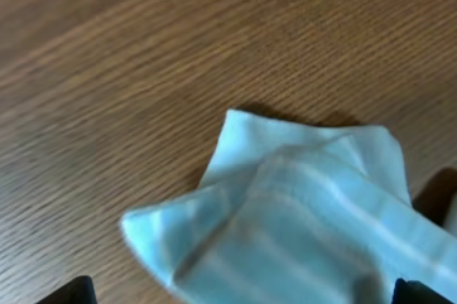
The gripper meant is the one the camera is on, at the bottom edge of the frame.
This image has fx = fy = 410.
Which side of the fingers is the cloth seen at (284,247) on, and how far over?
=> 0.009 m to the right
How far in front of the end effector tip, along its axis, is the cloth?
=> 0.020 m
